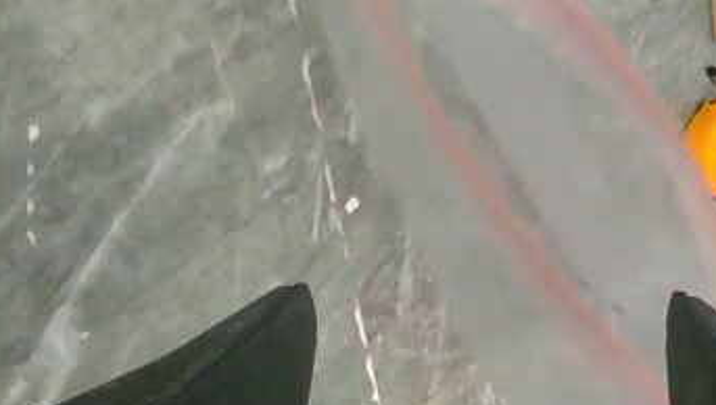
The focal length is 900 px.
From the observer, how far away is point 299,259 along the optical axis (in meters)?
0.348

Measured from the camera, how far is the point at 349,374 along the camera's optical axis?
1.229ft

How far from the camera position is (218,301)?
0.324m

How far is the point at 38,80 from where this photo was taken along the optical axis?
0.890 ft

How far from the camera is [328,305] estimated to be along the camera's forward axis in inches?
14.20

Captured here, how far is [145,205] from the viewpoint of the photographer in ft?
0.982

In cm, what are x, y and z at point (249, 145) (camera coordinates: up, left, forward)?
(2.0, 3.6, 32.4)

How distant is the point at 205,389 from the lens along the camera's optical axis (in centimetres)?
10.3

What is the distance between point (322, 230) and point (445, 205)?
0.238 feet

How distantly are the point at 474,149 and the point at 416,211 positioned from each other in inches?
1.79

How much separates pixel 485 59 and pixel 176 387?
12.68 inches

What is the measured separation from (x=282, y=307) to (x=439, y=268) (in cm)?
27.6

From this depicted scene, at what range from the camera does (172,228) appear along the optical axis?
30.8 centimetres

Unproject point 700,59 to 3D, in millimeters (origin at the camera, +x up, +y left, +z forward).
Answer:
(95, -227, 568)

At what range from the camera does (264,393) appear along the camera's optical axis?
0.125 metres

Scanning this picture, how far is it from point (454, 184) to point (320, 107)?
3.41 inches

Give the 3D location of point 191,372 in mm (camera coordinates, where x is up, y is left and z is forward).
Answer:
(-19, 18, 108)

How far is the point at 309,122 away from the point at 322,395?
108 millimetres
